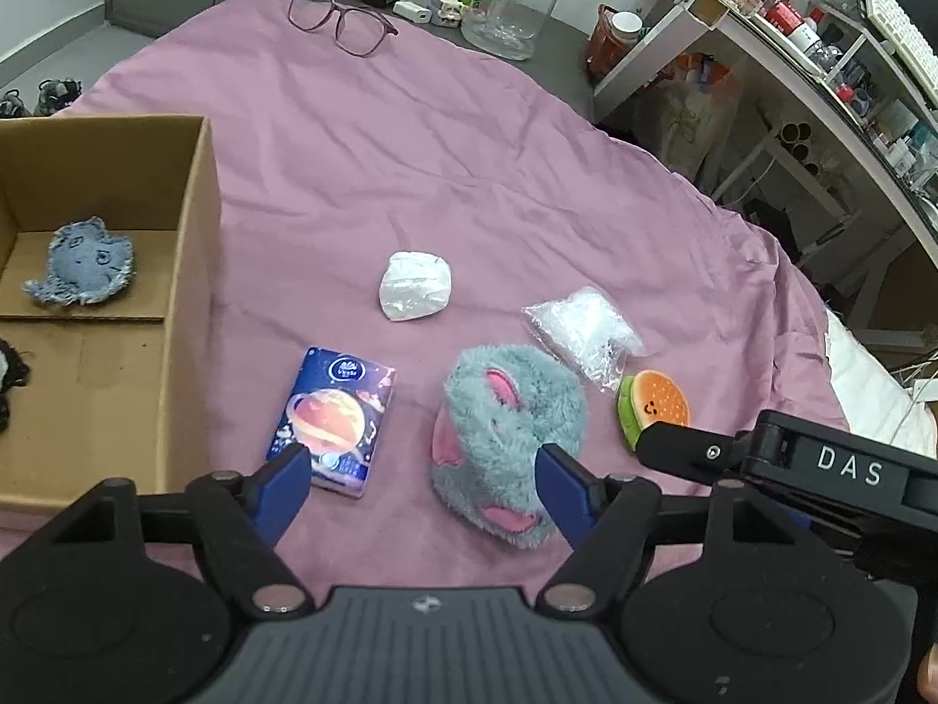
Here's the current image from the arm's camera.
1. Explaining to a person looking back at the camera: is the burger plush at 654,406 on their left or right relative to the blue tissue pack at 333,416?
Left.
2. If a robot told to pick up whichever of the grey furry plush at 507,423 or the blue tissue pack at 333,416 is on the left grabbed the wrong one, which did it grab?
The grey furry plush.
3. Suppose the denim patch toy at 83,266 is pushed on its left side, camera view. Does it slide toward the burger plush at 654,406?
Yes.
4. To shove the cardboard box at 190,263 toward the middle of the image, which side of it do you press on, left or right?
Left.
5. If I poke the left side of the white wad at 415,287, as seen in the image, does it move closer to the denim patch toy at 83,266?
No.
